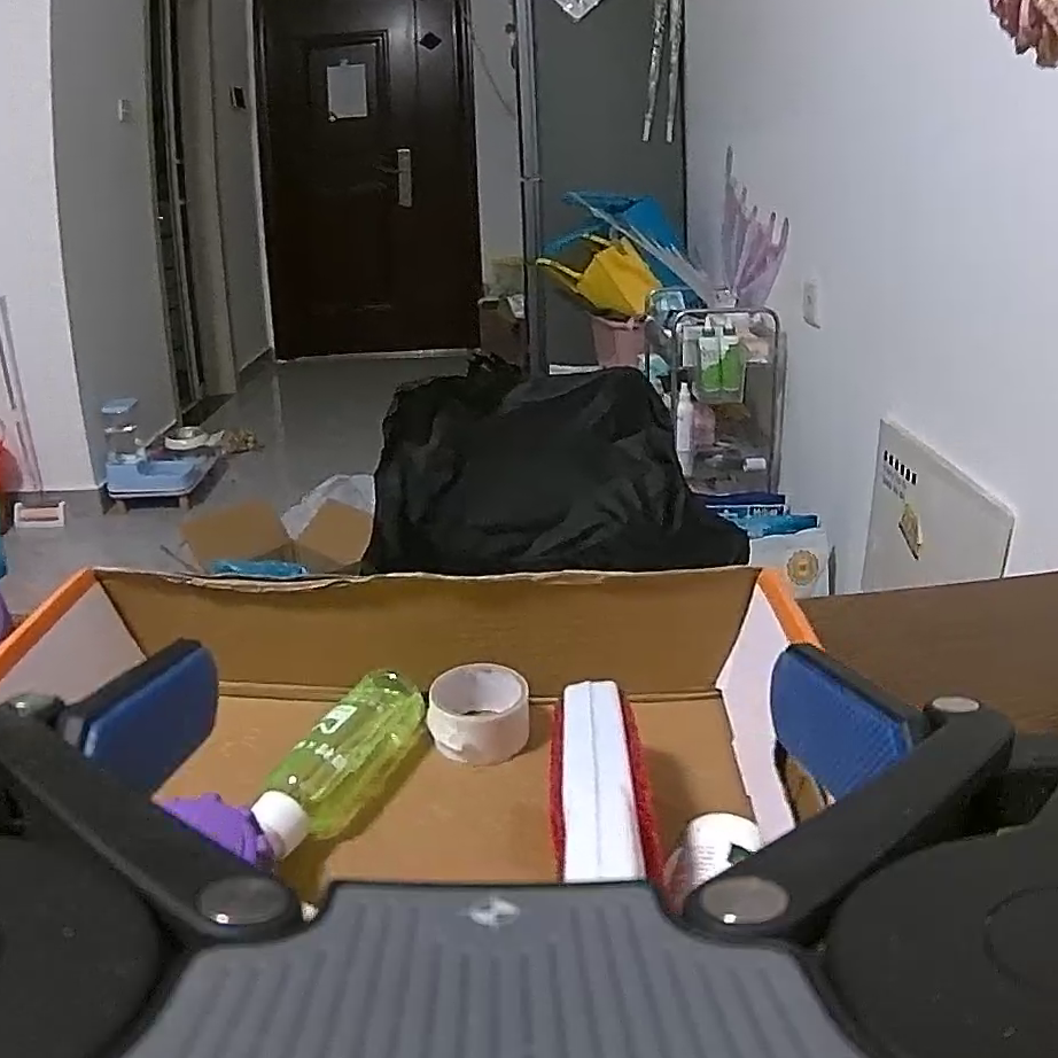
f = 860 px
Tell me the distance from the viewpoint to the white tape roll at pixel [479, 721]. A rough figure will do. Answer: 0.35 m.
Tell me the distance from the viewpoint to the box at pixel [689, 643]. A rough figure will do. Answer: 0.39 m.
Tell me the distance from the viewpoint to the green bottle. A rough figure will do. Answer: 0.32 m.
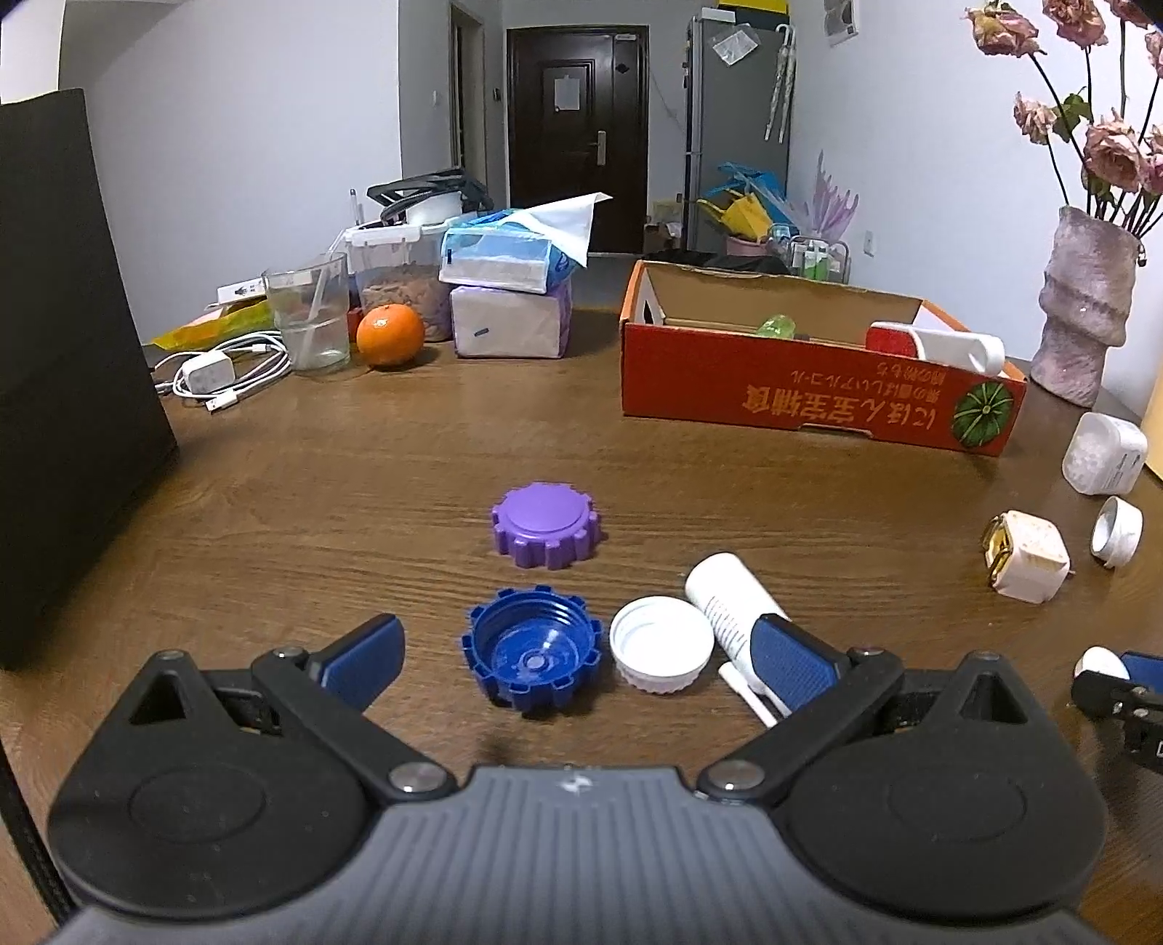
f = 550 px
Tell me the distance from the viewpoint to the purple cap at pixel [543, 523]. A rough figure will do. Answer: 0.27 m.
Tell me the distance from the viewpoint to the blue cap at pixel [530, 644]. A rough figure will do. Answer: 0.21 m.
Tell me the distance from the viewpoint to the cardboard box at pixel [696, 359]. A rough figure will do. Answer: 0.36 m.
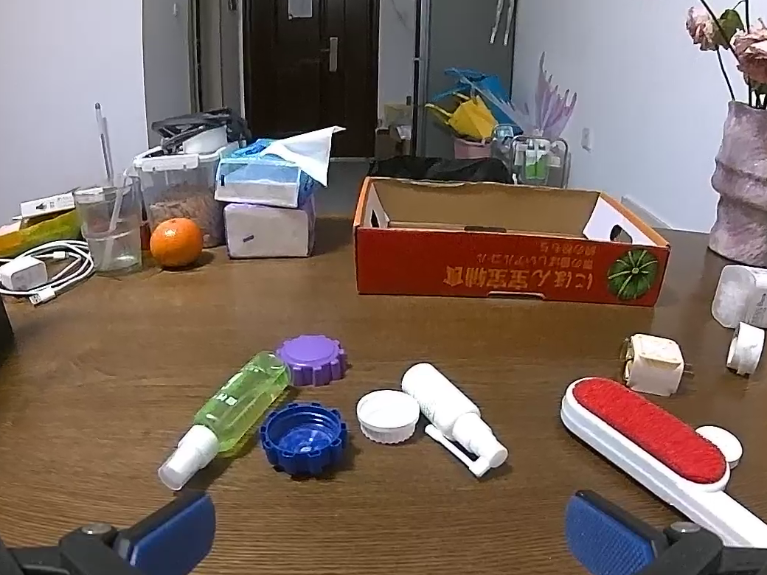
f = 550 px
Tell me the distance from the viewpoint to the white cap at pixel [195, 452]. A rough figure will do. Answer: 0.32 m.
Tell me the distance from the viewpoint to the orange cardboard box. A rough figure will do. Answer: 0.52 m.
Tell me the distance from the viewpoint to the green spray bottle. A rough figure will do. Answer: 0.34 m.
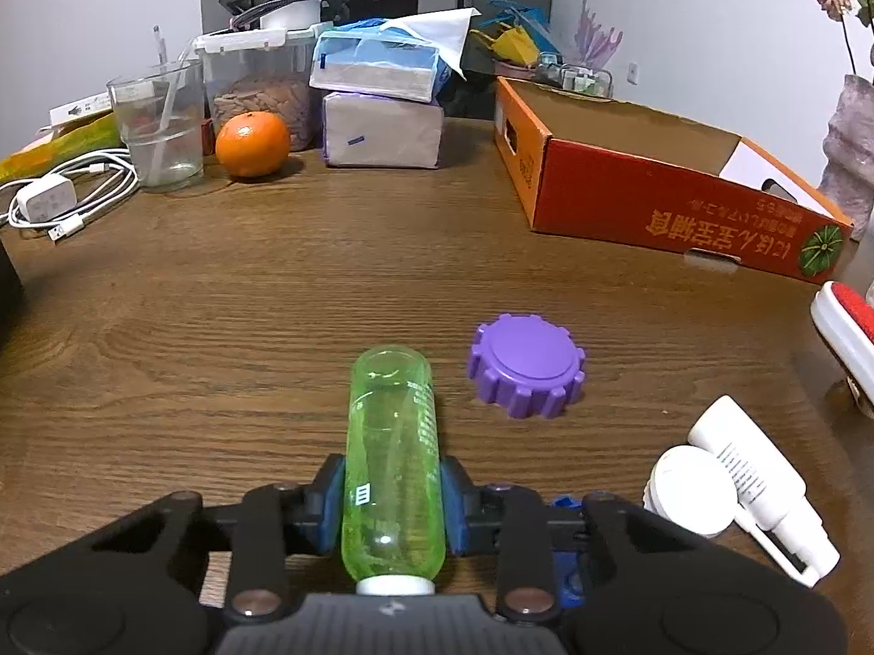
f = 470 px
Tell me the distance from the viewpoint to the white cap at pixel [690, 488]. A rough figure will do. Answer: 0.15 m.
Tell me the distance from the viewpoint to the white bottle at pixel [770, 485]. A rough figure will do. Answer: 0.14 m.
Tell me the distance from the viewpoint to the purple cap at pixel [527, 361]. A rough figure will do. Answer: 0.20 m.
